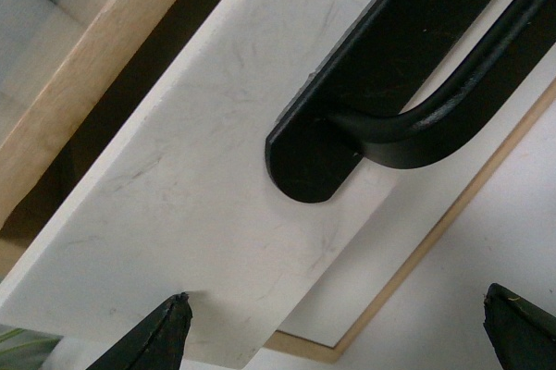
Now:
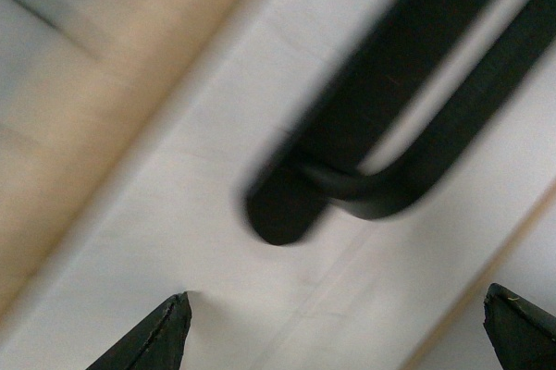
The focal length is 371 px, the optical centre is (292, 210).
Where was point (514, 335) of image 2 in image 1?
on the gripper
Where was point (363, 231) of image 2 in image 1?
hidden
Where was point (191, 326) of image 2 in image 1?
on the gripper
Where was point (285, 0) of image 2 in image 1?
out of view
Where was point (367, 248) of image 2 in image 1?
hidden
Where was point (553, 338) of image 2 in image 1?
on the gripper
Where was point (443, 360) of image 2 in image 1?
[407, 296]
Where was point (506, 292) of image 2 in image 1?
on the gripper
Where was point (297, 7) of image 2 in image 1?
out of view
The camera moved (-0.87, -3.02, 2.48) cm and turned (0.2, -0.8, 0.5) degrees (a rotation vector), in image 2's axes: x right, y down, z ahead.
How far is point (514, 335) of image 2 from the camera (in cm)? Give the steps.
In image 1: it moves with the camera, so can't triangulate
Depth by eye: about 8.8 cm
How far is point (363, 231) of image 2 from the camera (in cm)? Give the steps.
In image 1: hidden, so can't triangulate
Depth by eye: about 12.5 cm
